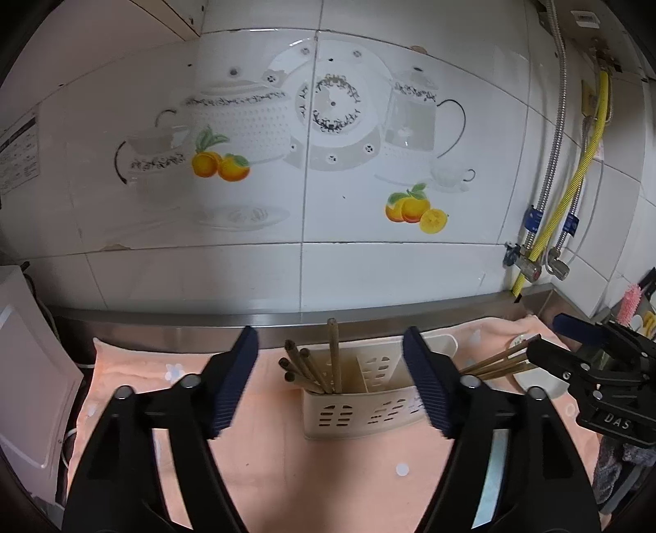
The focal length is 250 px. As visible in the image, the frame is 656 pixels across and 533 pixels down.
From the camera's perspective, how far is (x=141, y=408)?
0.06 metres

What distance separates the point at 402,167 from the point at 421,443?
384 millimetres

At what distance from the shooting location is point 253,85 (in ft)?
0.65

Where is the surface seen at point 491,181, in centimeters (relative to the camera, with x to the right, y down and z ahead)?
(24.0, -12.5, 30.6)

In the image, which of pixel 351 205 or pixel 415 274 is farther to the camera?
pixel 415 274

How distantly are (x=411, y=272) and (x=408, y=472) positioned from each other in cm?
29.9

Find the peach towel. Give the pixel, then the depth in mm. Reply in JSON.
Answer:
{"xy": [287, 459], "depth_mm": 259}

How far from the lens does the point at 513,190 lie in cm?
32.2

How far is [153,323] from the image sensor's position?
11.66 inches

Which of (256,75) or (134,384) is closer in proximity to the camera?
(256,75)

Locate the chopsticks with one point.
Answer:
(315, 372)

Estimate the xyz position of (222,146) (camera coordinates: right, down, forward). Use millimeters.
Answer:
(-112, -123, 226)

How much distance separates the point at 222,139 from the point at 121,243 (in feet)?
0.64

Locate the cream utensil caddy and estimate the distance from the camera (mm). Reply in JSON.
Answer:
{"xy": [361, 406], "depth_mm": 240}

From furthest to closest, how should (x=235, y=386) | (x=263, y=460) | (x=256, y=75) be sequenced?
(x=263, y=460), (x=256, y=75), (x=235, y=386)

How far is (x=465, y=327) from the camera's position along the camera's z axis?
1.376 feet

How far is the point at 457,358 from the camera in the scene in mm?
432

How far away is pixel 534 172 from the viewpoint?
309 millimetres

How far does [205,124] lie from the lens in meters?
0.21

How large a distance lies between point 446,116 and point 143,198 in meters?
0.38
